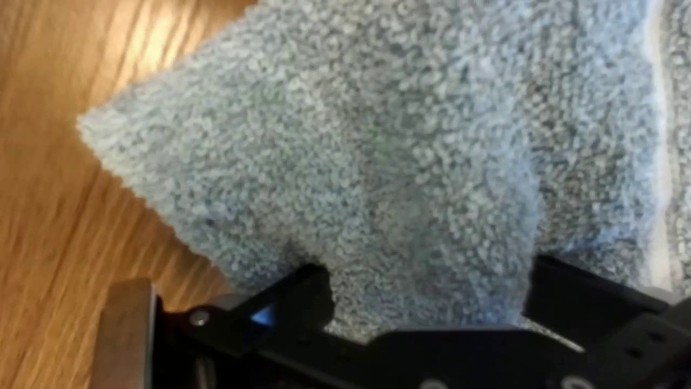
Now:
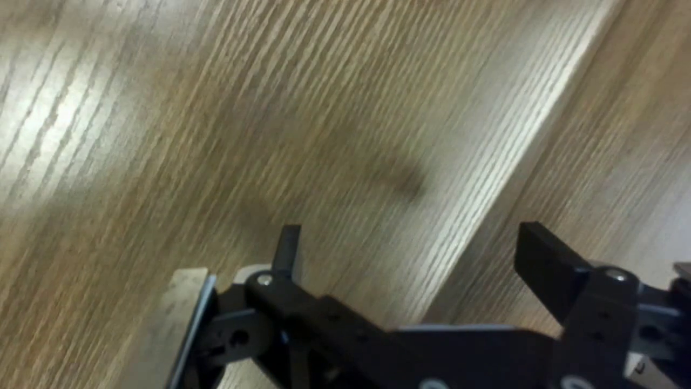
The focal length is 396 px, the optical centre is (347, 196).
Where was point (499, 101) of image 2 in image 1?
out of view
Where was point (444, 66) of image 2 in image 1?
out of view
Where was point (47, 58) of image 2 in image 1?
out of view
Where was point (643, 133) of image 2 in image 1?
out of view
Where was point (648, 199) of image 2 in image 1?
out of view
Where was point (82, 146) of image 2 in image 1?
out of view
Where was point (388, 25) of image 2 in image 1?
out of view
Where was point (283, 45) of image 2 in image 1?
out of view
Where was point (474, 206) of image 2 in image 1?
out of view
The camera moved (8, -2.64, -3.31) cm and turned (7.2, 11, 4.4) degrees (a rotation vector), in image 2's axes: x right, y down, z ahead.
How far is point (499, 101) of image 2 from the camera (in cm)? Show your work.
Match in image 1: out of view, so can't triangulate
Estimated depth ≈ 17.9 cm
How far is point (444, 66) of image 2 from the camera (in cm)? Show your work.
Match in image 1: out of view, so can't triangulate
Estimated depth ≈ 16.7 cm
